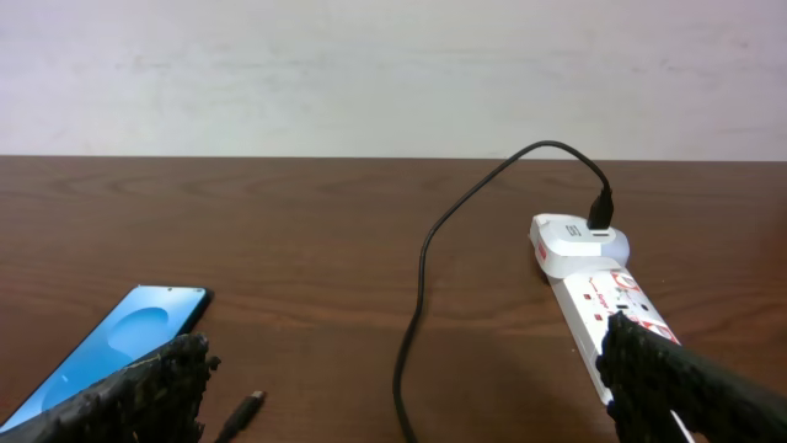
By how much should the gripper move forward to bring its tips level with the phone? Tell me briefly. Roughly 193 mm.
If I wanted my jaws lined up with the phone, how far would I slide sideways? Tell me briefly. It comes to 194 mm left.
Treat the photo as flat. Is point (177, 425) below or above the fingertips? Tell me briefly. Point (177, 425) appears below the fingertips in the photo.
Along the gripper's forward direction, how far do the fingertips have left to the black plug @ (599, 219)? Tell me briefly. Estimated 219 mm.
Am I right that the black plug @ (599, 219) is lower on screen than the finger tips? No.
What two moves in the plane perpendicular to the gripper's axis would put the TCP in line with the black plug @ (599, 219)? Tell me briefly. Shift 166 mm right and 61 mm down.
